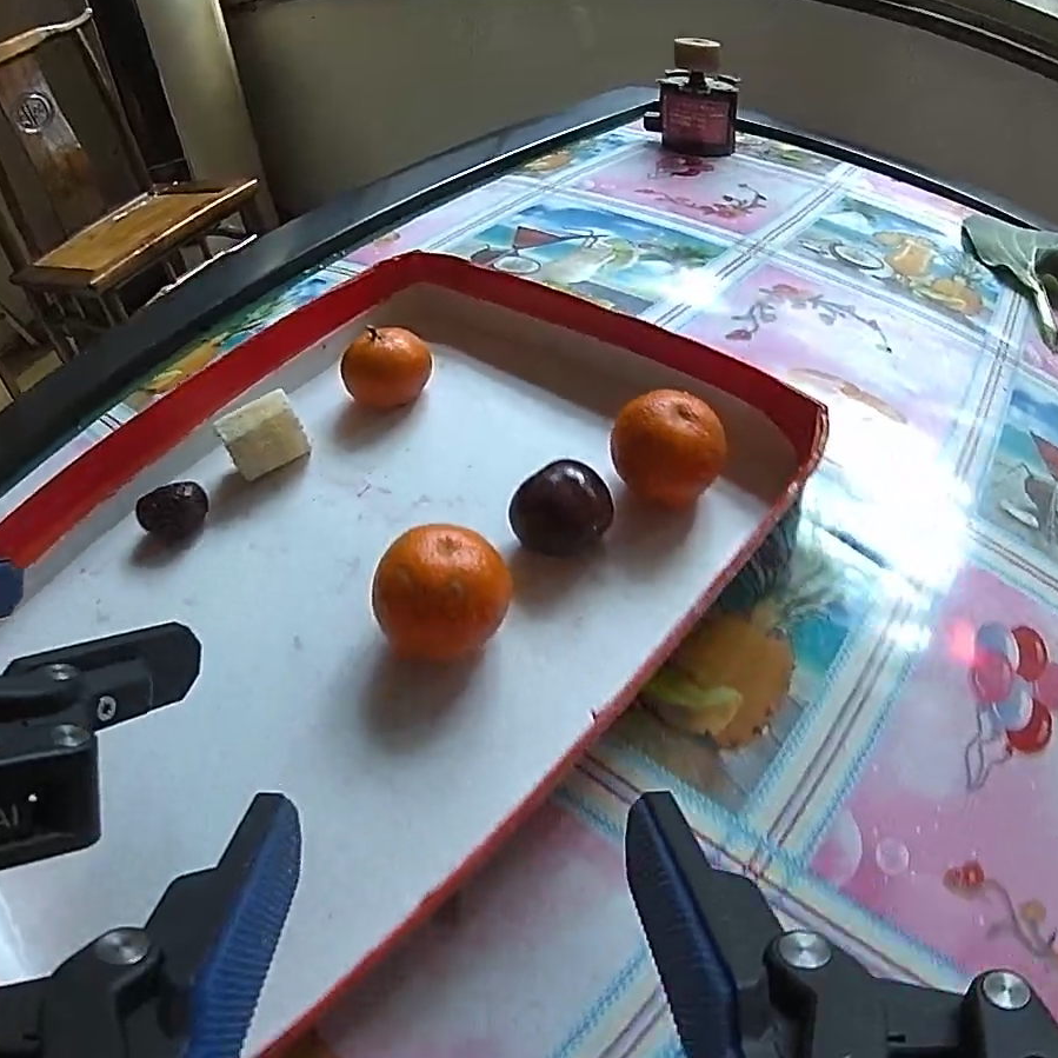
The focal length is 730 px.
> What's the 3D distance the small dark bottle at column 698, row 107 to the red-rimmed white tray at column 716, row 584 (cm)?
About 44 centimeters.
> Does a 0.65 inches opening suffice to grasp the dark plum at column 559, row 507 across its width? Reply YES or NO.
NO.
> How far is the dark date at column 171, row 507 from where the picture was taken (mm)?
About 242 millimeters.
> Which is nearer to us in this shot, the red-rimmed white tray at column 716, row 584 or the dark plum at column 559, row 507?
Going with the red-rimmed white tray.
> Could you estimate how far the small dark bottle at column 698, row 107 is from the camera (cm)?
Approximately 40 centimeters.
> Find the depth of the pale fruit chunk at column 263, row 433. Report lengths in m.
About 0.25 meters from the camera.
